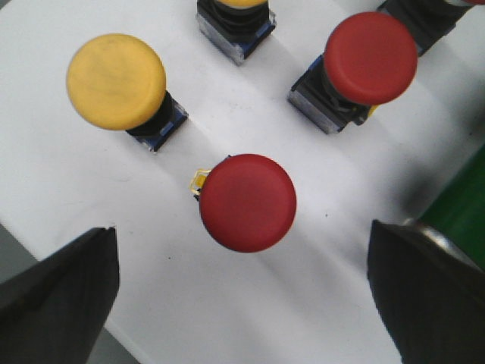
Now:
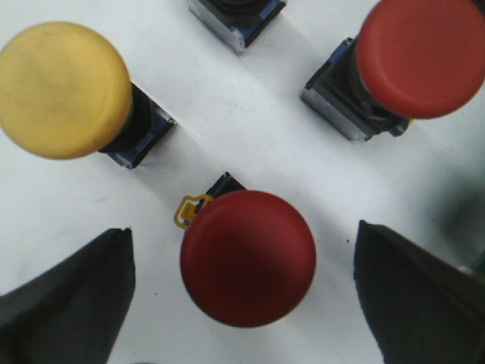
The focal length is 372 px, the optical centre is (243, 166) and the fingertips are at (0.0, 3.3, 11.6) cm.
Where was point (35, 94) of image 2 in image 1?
[99, 82]
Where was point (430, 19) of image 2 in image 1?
[373, 35]
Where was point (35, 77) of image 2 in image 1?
[100, 71]
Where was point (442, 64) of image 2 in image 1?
[384, 66]
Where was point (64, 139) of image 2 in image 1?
[119, 114]
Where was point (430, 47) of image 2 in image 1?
[374, 54]
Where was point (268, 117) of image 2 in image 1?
[261, 115]
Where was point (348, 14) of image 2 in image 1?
[323, 36]
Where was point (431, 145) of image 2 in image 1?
[391, 138]
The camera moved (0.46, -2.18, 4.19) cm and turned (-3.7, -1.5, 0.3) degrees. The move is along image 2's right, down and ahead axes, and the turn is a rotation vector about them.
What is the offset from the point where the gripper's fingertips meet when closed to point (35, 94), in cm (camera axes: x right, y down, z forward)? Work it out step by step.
In image 1: (99, 82)
Lens distortion: small
Corrected for the turn = (99, 82) rotated by (3.7, 1.5, -0.3) degrees = (107, 58)
Shift in x = 107 − 35 = 72 px
Pixels from centre = 107 − 243 = -136 px
Depth = (focal length × move right − pixels from centre × move ahead) / shift = (372 × 0.46 − (-136) × 4.19) / 72 = (171.12 − (-569.84)) / 72 = 740.96 / 72 = 10.3 cm
Right of the camera = (x − centre x) × depth / focal length = (35 − 243) × 10.3 / 372 = -5.8 cm
Down from the camera = (y − centre y) × depth / focal length = (94 − 166) × 10.3 / 372 = -2.0 cm
Offset = (right, down, depth) − fingertips = (-5.8, -2.0, 10.3) − (0.0, 3.3, 11.6) = (-5.8, -5.3, -1.3) cm
Is that point where the fingertips would close? no
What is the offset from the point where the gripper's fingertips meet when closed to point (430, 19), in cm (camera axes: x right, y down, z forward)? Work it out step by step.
In image 1: (373, 35)
Lens distortion: small
Corrected for the turn = (373, 35) rotated by (3.7, 1.5, -0.3) degrees = (387, 5)
Shift in x = 387 − 430 = -43 px
Pixels from centre = 387 − 243 = 144 px
Depth = (focal length × move right − pixels from centre × move ahead) / shift = (372 × 0.46 − 144 × 4.19) / (-43) = (171.12 − 603.36) / (-43) = -432.24 / (-43) = 10.1 cm
Right of the camera = (x − centre x) × depth / focal length = (430 − 243) × 10.1 / 372 = 5.1 cm
Down from the camera = (y − centre y) × depth / focal length = (19 − 166) × 10.1 / 372 = -4.0 cm
Offset = (right, down, depth) − fingertips = (5.1, -4.0, 10.1) − (0.0, 3.3, 11.6) = (5.1, -7.3, -1.5) cm
Is that point where the fingertips would close? no
